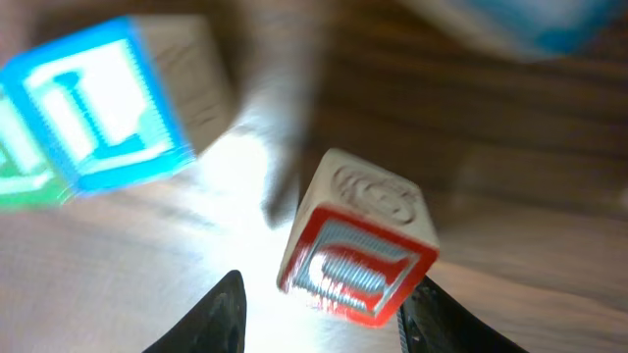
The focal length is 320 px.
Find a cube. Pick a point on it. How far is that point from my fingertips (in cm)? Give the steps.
Where the fingertips would meet: at (310, 291), depth ≈ 9.5 cm
Cube: at (360, 255), depth ≈ 7.1 cm
Forward = object depth - fingertip depth = 7.1 - 9.5 = -2.4 cm
Right of the fingertips ≈ 1.1 cm
Down from the fingertips ≈ -1.7 cm
Distance = √(forward² + right² + down²) = √((-2.4)² + 1.1² + (-1.7)²) = 3.1 cm
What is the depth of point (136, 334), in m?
0.146
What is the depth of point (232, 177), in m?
0.102
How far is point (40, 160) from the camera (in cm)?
7.1
